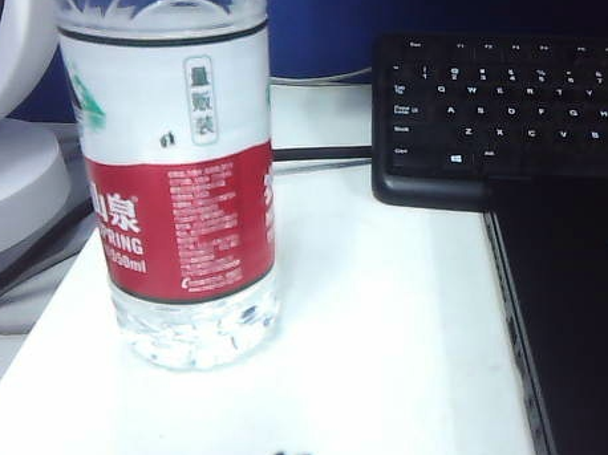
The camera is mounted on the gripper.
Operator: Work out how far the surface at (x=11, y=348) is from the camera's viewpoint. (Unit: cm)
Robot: 33 cm
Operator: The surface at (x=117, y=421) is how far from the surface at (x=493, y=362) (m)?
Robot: 0.14 m
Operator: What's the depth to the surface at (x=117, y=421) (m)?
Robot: 0.22 m
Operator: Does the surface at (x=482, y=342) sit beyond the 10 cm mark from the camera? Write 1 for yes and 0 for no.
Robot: 1
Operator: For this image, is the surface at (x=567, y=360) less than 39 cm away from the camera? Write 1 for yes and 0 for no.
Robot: 1
